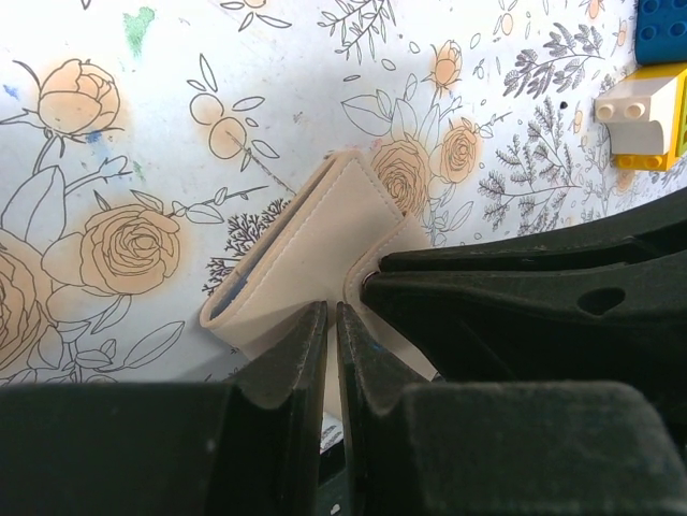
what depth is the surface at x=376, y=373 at About 8.5 cm.
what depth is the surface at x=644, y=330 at About 8.3 cm.
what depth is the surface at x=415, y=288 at About 13.3 cm.
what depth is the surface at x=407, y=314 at About 14.1 cm.
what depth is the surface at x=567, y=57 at About 23.5 cm.
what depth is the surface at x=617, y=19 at About 26.0 cm.
